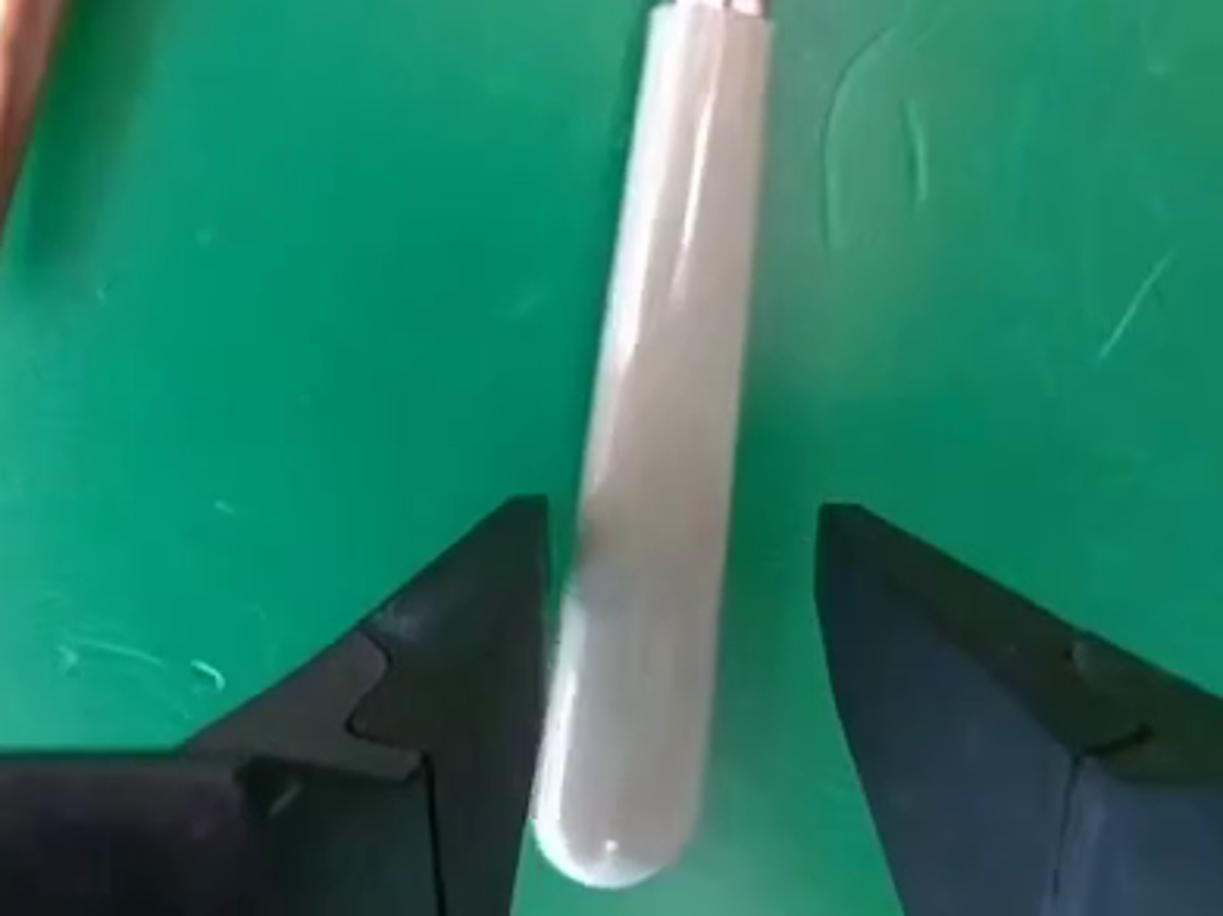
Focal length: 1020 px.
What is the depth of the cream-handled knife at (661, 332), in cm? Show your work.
True size: about 1.5 cm
Endpoints: (604, 324), (747, 344)
Apparent size = sqrt((747 - 604)^2 + (344 - 324)^2) = 144 px
Distance from the camera = focal length * true size / apparent size = 1020 * 1.5 / 144 = 10.6 cm
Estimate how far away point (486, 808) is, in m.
0.07
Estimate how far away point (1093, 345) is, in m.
0.12
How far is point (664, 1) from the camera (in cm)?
10.8
